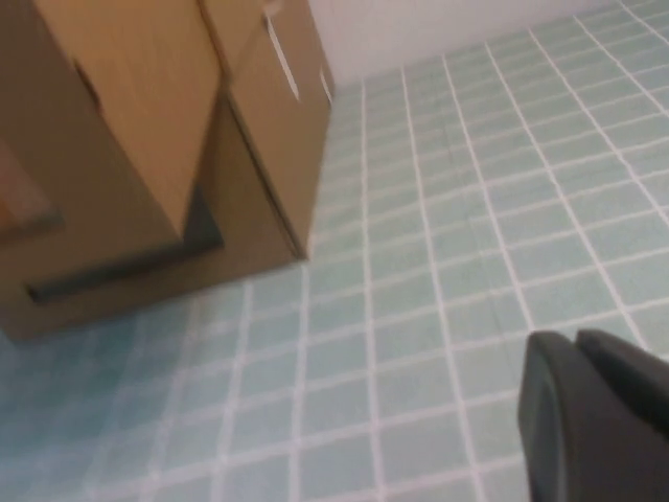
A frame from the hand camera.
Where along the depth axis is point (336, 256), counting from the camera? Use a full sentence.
In camera coordinates, point (336, 256) has a depth of 495 mm.
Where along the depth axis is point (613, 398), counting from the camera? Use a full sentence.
In camera coordinates, point (613, 398) has a depth of 77 mm.
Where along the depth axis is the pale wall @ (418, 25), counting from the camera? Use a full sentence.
In camera coordinates, the pale wall @ (418, 25) has a depth of 765 mm.
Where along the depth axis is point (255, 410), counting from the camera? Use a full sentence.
In camera coordinates, point (255, 410) has a depth of 396 mm.
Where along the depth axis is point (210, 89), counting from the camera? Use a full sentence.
In camera coordinates, point (210, 89) has a depth of 397 mm.
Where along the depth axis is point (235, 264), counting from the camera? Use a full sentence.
In camera coordinates, point (235, 264) has a depth of 504 mm.
